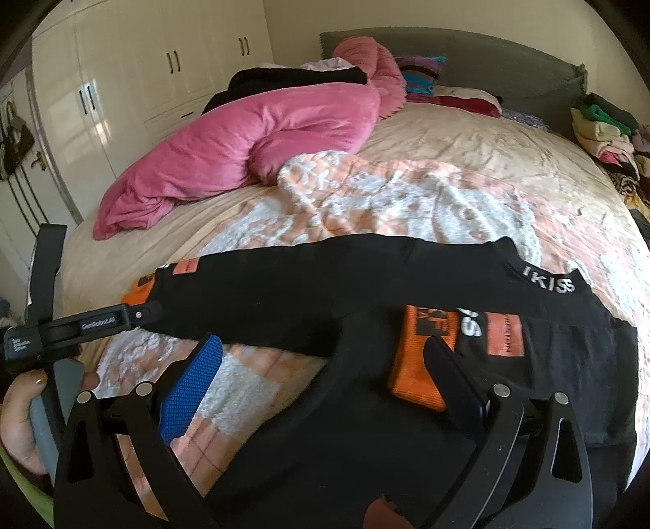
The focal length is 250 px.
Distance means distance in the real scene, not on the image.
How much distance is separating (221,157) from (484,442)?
0.553 m

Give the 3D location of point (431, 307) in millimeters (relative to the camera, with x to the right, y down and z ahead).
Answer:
(102, 37, 218)

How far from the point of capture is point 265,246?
31.3 centimetres

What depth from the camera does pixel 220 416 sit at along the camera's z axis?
17.3 centimetres

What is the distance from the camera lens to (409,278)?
245 mm

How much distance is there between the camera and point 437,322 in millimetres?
197

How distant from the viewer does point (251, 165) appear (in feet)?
1.644

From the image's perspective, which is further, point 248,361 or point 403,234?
point 403,234

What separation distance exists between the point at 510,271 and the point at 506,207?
0.618ft

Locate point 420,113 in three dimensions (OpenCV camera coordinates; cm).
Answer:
(45.5, -71.3, 93.7)

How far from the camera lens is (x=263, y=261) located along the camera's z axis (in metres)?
0.295

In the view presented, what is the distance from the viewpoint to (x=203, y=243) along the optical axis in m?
0.362

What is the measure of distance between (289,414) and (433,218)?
1.023 ft

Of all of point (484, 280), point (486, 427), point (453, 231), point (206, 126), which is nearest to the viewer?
point (486, 427)

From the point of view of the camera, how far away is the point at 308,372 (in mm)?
202

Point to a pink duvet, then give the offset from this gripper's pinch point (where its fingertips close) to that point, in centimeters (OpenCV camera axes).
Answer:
(252, 143), offset (-15.7, -31.0, 35.7)

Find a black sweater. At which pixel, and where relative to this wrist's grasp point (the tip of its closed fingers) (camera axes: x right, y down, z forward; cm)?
[365, 292], offset (4.0, -1.2, 10.8)

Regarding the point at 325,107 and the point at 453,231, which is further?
the point at 325,107

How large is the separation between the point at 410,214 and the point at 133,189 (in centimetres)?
54.1
